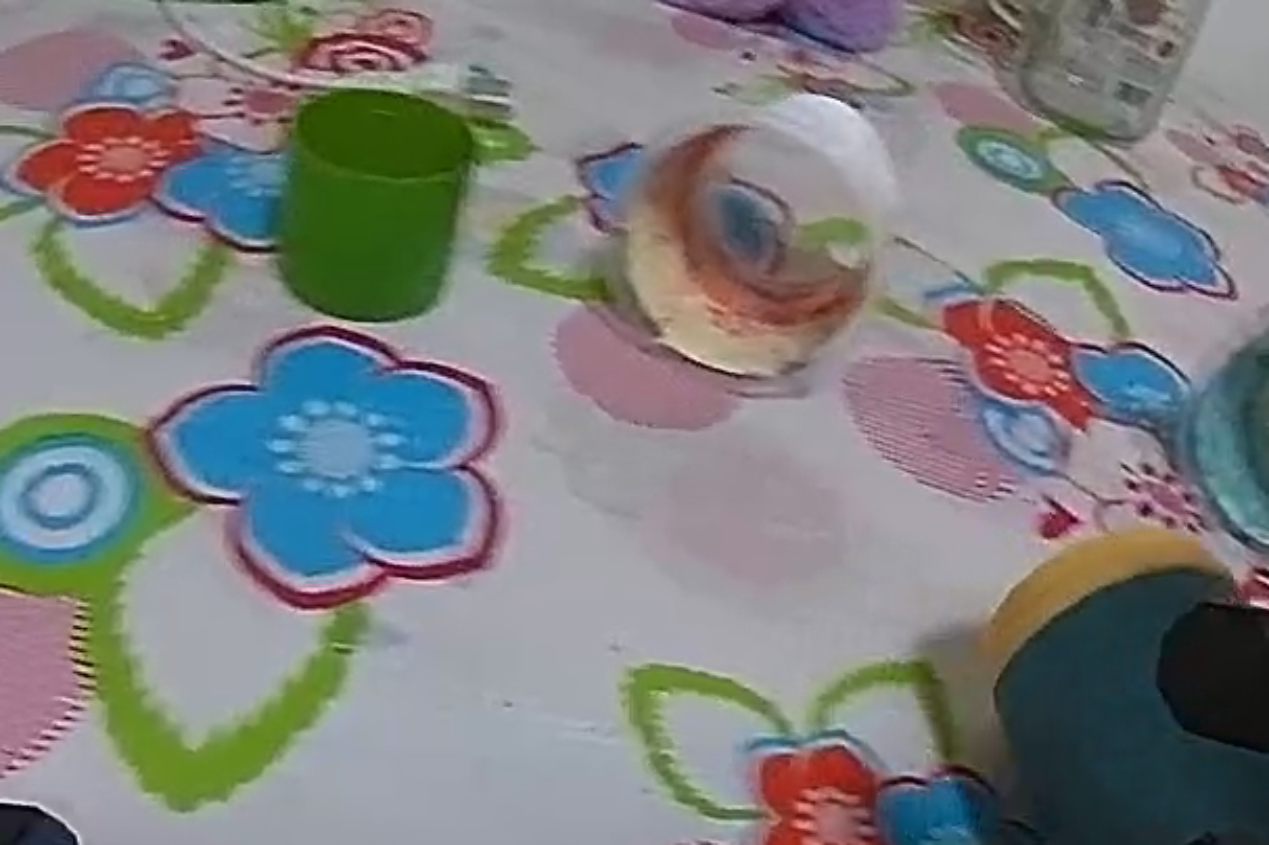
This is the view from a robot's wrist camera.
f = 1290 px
<question>How is the green cup positioned relative to the camera? Give its x, y, z in inches, where the axes are x right, y down, z forward.</question>
<answer>(-2.5, -1.9, 13.2)</answer>
